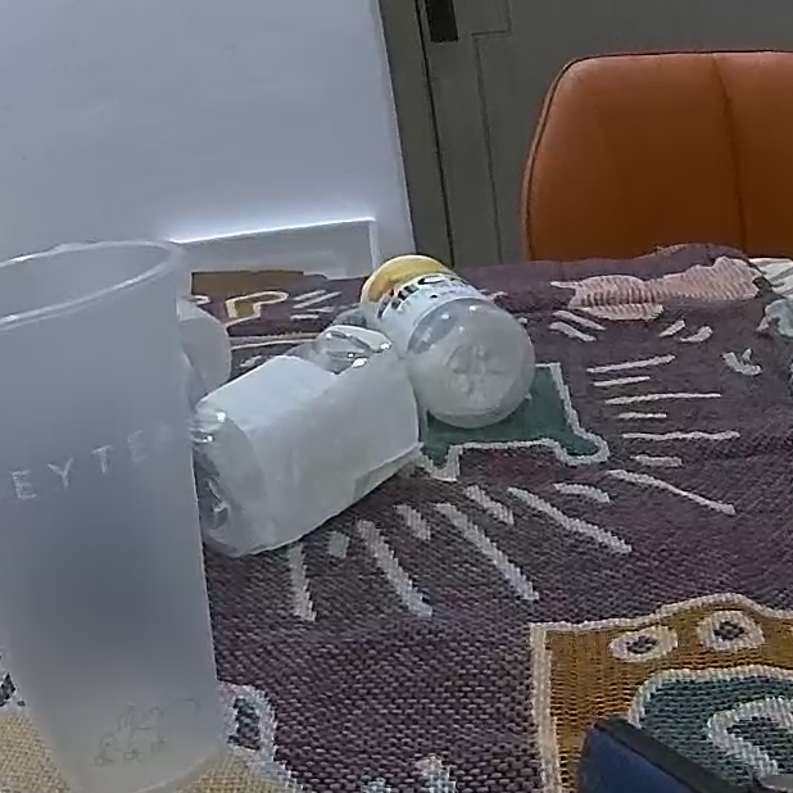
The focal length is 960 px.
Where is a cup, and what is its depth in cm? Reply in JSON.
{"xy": [30, 380], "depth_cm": 21.1}
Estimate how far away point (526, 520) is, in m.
0.39
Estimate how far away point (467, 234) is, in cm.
189.0
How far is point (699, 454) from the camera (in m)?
0.41
